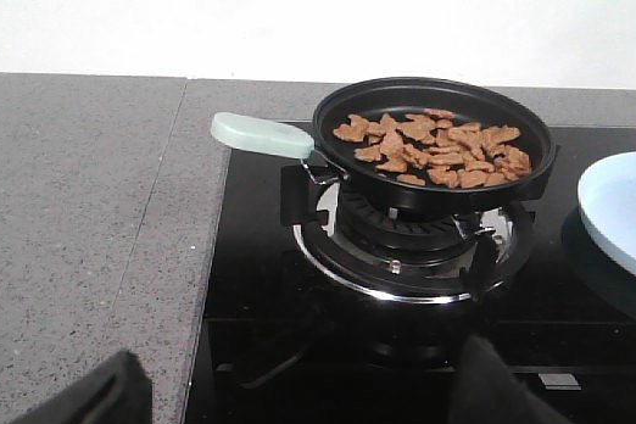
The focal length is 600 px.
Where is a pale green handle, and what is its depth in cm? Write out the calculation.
Position in the image: (243, 133)
Endpoints: (211, 126), (314, 146)
Apparent span = √((314 − 211)² + (146 − 126)²) = 105 px
Real span ≈ 6.2 cm
Depth = focal length × real span / apparent span = 600 × 6.2 / 105 = 35.4 cm
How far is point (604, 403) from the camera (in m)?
0.349
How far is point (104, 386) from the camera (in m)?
0.094
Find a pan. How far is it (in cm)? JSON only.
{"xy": [400, 96], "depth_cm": 47.6}
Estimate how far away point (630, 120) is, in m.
0.629
